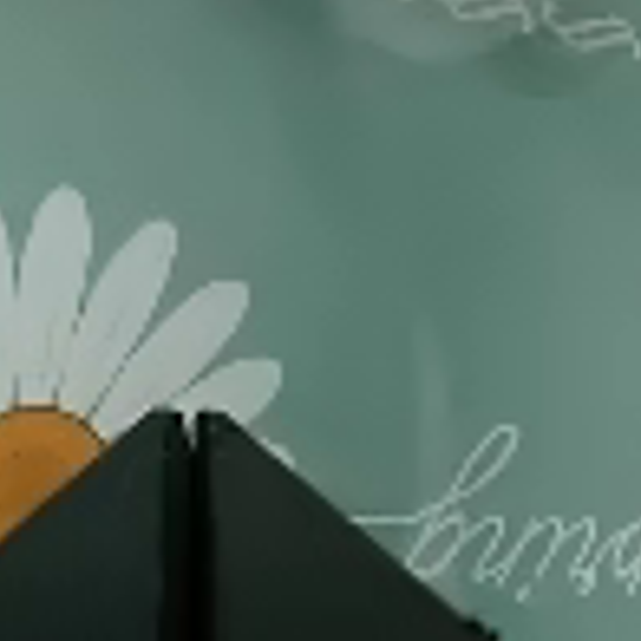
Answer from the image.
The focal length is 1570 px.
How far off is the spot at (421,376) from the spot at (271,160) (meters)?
0.062 m.
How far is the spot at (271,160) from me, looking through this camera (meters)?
0.314 m.
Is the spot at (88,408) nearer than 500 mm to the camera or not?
Yes.
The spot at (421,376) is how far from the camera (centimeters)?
34.5 cm.
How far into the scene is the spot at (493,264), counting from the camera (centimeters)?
35.2 cm.
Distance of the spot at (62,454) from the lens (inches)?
11.6 in.
